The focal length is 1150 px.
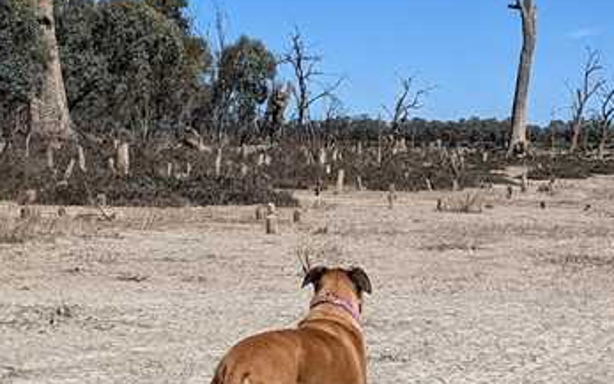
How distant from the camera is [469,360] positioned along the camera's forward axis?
8400 millimetres

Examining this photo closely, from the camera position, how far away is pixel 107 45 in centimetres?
5082

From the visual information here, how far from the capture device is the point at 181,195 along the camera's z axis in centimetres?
2218

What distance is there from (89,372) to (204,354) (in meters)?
0.93

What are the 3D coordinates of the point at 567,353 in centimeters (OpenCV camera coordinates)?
(199, 124, 875)

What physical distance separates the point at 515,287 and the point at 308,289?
7.26 feet

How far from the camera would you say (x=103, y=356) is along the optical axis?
829 cm

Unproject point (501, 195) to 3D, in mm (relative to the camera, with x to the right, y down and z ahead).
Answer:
(4804, 107, 28133)

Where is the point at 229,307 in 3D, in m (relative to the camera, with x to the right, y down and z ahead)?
(-0.68, 1.02, 10.63)

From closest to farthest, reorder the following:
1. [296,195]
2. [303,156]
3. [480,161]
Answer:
[296,195], [303,156], [480,161]

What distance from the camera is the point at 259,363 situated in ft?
13.8

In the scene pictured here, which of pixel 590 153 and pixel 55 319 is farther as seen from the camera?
pixel 590 153

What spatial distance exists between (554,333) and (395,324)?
1342 mm

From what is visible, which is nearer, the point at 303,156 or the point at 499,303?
the point at 499,303

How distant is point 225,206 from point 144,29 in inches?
1266

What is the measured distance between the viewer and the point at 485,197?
88.3ft

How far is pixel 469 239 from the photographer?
1711cm

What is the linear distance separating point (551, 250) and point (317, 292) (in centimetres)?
1127

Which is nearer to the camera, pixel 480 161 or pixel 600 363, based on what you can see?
pixel 600 363

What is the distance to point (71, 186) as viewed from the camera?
72.5ft

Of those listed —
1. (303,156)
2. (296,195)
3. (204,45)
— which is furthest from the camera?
(204,45)

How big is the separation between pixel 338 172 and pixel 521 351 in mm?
20032

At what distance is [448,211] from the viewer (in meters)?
22.2
